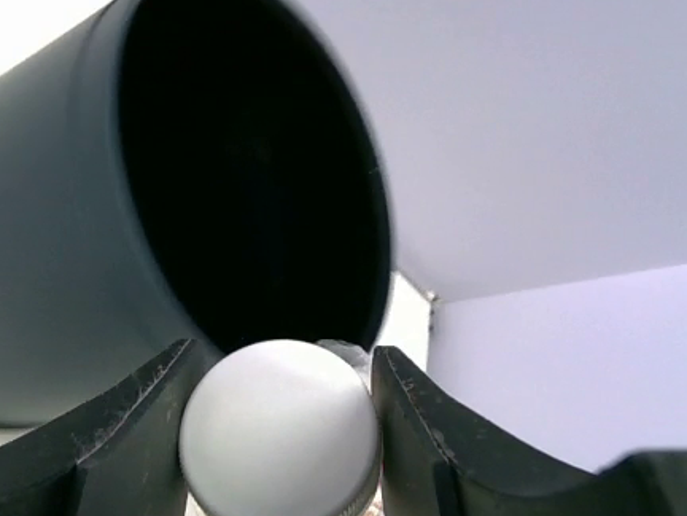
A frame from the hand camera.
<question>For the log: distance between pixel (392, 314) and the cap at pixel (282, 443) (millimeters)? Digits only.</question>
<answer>852</answer>
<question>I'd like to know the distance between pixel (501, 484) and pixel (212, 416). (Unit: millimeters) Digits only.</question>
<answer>72</answer>
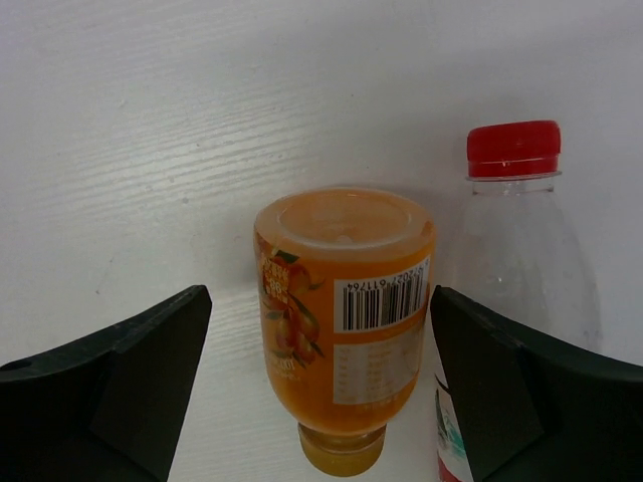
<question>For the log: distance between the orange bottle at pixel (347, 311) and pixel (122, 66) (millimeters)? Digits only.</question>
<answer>140</answer>
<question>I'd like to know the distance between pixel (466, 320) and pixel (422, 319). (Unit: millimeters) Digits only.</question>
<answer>24</answer>
